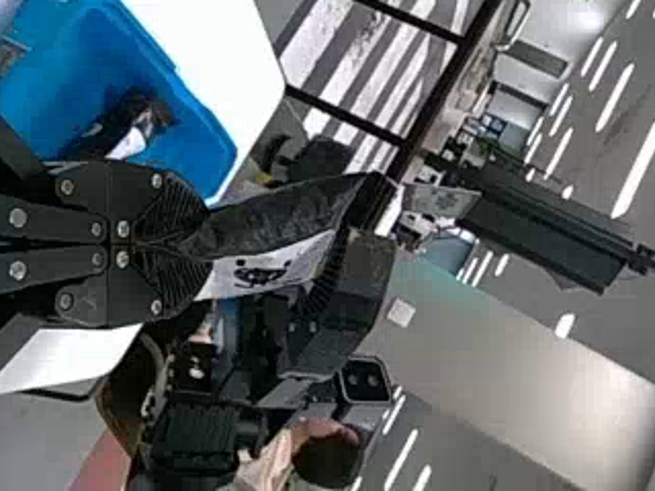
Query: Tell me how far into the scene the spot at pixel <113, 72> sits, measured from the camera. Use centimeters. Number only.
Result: 44.7
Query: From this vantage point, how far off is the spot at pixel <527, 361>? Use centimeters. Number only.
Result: 231.1
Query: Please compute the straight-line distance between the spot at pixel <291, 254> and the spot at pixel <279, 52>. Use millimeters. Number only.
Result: 2274
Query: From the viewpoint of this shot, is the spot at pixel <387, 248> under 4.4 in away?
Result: nope
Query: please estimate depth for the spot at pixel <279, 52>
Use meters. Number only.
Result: 2.225
